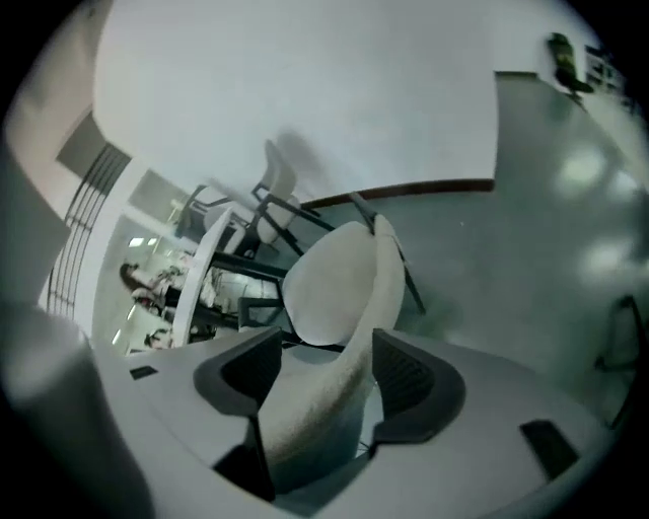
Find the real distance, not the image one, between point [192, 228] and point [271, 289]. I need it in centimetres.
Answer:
117.6 centimetres
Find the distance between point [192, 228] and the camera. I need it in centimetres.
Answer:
Estimated at 139.4 centimetres.
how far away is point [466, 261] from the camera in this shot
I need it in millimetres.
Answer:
Estimated at 599 millimetres.
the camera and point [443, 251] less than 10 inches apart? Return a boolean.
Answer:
false
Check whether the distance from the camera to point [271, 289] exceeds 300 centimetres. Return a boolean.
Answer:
false
